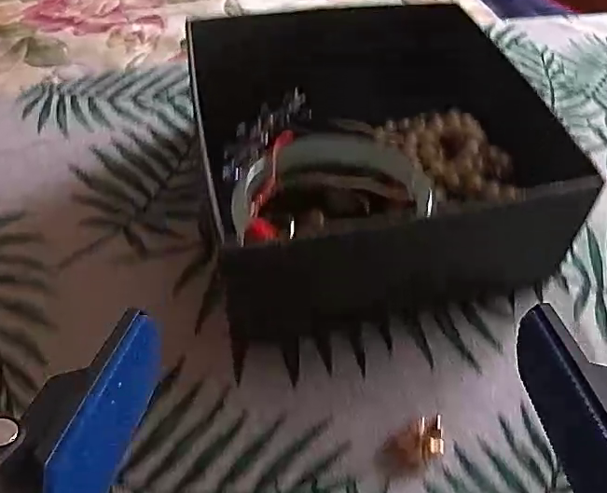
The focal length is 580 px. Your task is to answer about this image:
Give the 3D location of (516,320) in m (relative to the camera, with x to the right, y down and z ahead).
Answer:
(0.078, 0.029, 0.203)

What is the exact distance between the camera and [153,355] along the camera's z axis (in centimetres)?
11.5

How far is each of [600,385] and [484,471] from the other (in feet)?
0.310

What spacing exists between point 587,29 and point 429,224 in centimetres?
29.7

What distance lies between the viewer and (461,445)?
17.2cm

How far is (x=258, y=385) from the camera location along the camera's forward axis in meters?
0.185

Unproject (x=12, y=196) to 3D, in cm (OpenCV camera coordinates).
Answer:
(-13.2, -1.9, 23.5)

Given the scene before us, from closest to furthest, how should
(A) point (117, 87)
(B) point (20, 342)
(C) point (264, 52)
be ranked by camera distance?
(B) point (20, 342), (C) point (264, 52), (A) point (117, 87)

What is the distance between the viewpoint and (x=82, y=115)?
0.896ft

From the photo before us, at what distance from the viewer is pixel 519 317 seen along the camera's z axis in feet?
0.667

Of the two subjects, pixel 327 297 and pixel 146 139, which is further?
pixel 146 139

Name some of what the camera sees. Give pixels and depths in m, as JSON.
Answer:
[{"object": "black box", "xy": [398, 250], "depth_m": 0.167}]

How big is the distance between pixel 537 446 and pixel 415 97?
0.170 meters

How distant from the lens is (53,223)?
0.743 ft

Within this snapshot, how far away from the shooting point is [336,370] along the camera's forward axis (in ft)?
0.622

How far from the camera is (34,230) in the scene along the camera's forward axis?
22.3cm

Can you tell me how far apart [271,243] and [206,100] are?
0.115 meters

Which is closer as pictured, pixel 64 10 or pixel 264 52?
pixel 264 52
